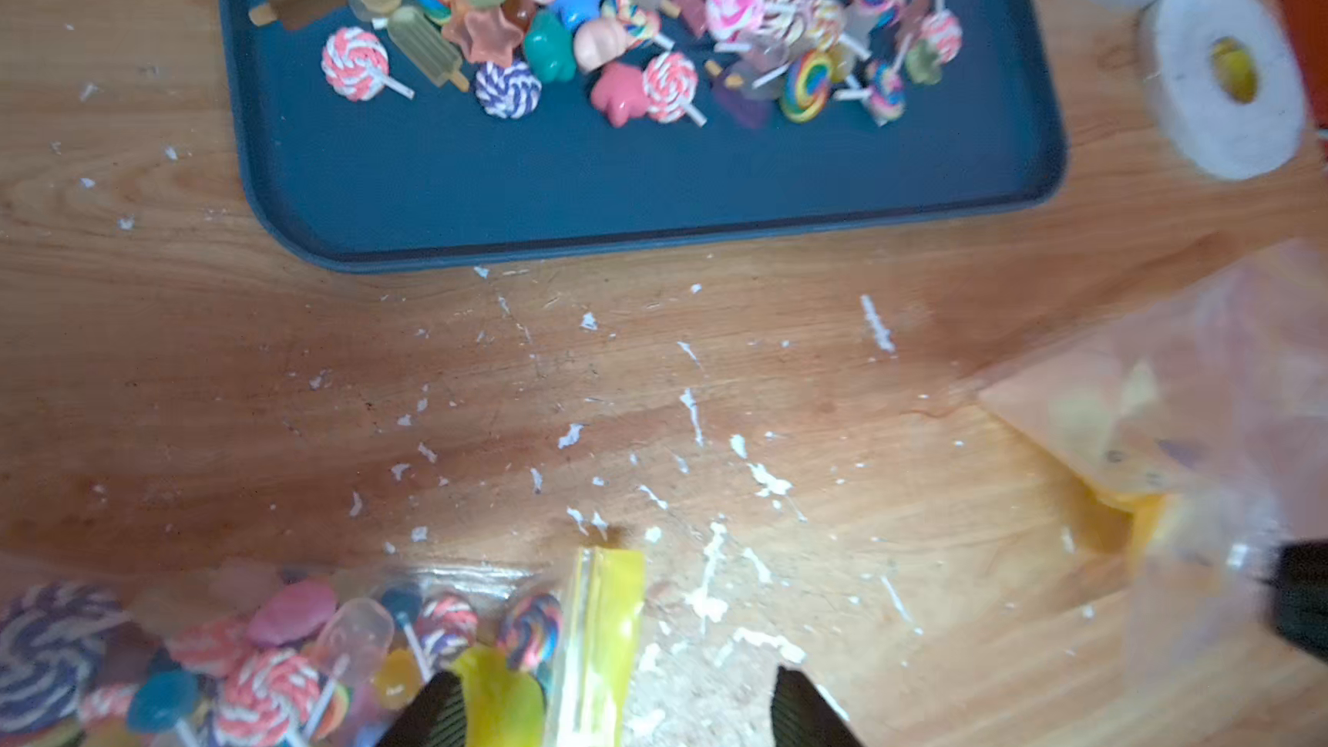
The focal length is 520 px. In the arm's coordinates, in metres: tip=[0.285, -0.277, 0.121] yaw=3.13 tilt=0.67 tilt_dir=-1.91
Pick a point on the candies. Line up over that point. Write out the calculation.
Candies: at (264, 697)
Going straight down, the gripper lands at: (547, 596)
Error right in the image ≈ -0.081 m
Error up in the image ≈ -0.018 m
Image right, in the arm's axes = (cos(yaw), sin(yaw)) = (cos(3.13), sin(3.13)) = (-1.000, 0.012)
Image up, in the arm's axes = (-sin(yaw), cos(yaw)) = (-0.012, -1.000)
Move = error right · image right + error up · image up = -0.081 · (-1.000, 0.012) + (-0.018) · (-0.012, -1.000) = (0.081, 0.017) m
Goal = tip + move = (0.285, -0.277) + (0.081, 0.017) = (0.366, -0.260) m
Length of the move = √(0.081² + 0.017²) = 0.083 m
Lined up already (within 0.02 m)? 0.083 ≥ 0.02, so no
